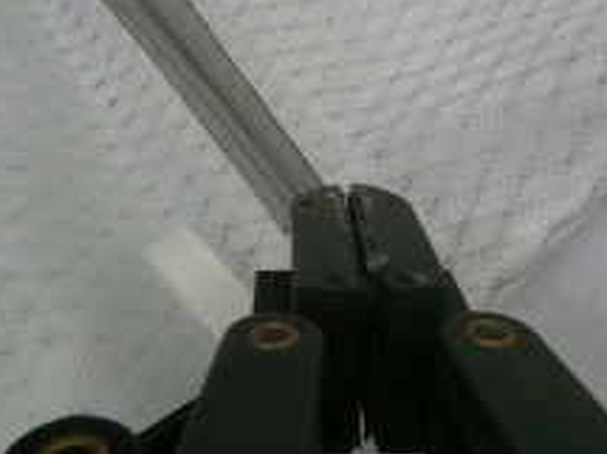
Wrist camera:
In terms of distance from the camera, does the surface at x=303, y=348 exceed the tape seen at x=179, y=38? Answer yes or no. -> No
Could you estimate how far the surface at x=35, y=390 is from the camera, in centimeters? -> About 9.5 cm.
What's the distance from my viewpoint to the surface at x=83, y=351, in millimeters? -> Roughly 98 mm from the viewpoint.
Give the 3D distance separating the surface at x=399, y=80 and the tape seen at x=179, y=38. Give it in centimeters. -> Close to 4.8 cm.
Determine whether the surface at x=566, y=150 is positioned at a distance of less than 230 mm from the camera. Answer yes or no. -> Yes
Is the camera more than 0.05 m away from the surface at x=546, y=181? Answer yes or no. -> Yes
